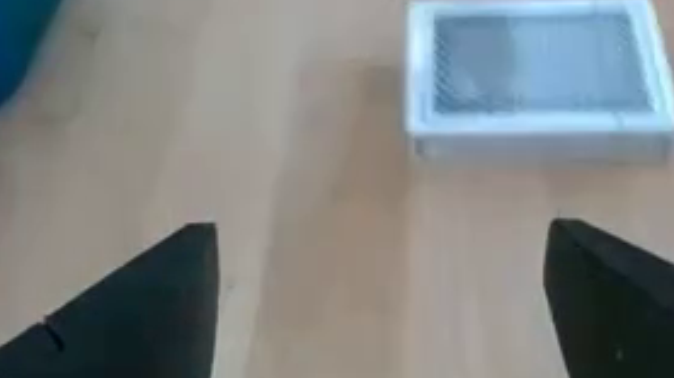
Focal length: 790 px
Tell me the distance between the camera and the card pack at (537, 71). ~28.1 cm
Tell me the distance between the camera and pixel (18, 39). ~31.5 cm
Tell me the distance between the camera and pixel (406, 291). ~25.8 cm
